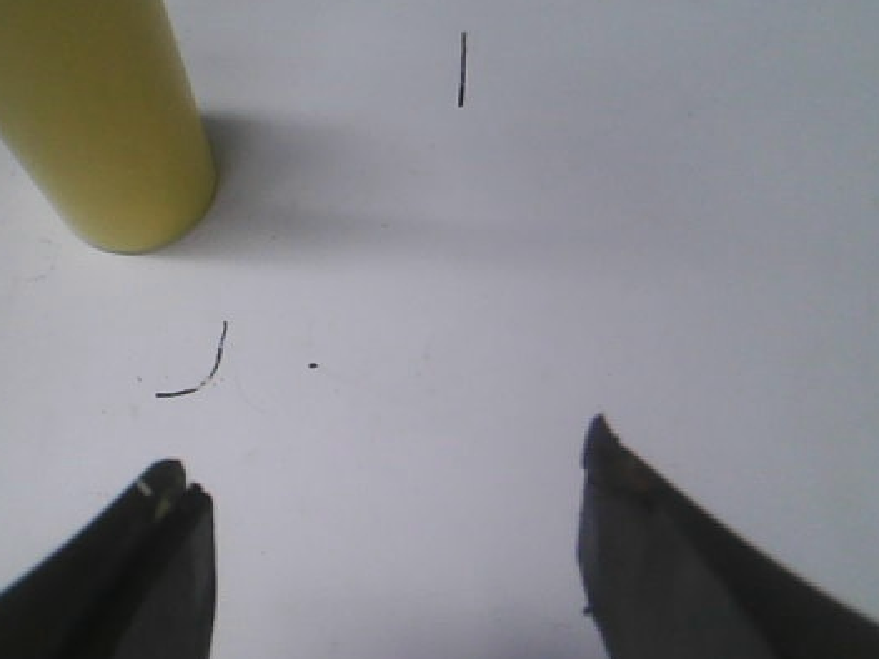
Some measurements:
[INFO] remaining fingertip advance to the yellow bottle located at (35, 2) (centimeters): 11
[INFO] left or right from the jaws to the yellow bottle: left
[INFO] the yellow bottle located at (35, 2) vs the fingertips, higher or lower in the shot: higher
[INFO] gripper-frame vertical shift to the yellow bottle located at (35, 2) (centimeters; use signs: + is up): 7
